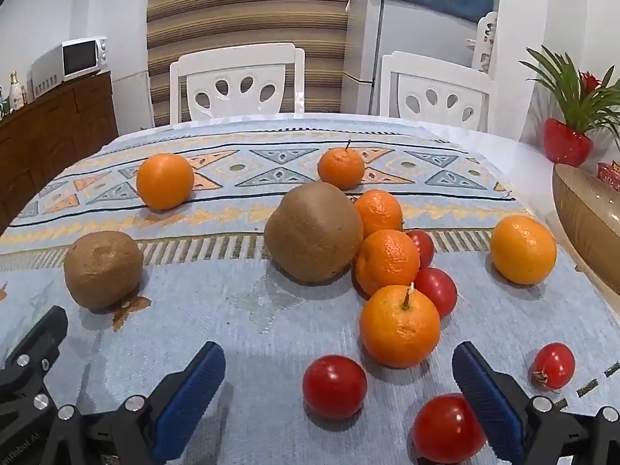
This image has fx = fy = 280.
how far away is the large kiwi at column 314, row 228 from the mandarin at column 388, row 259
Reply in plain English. They're about 0.044 m apart.
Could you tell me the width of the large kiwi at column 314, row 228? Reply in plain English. Probably around 0.058 m.
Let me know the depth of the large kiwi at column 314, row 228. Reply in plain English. The large kiwi at column 314, row 228 sits about 0.155 m away.
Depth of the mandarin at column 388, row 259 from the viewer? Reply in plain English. It's 0.153 m away.
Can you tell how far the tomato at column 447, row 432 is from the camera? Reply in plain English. 0.091 m or so.
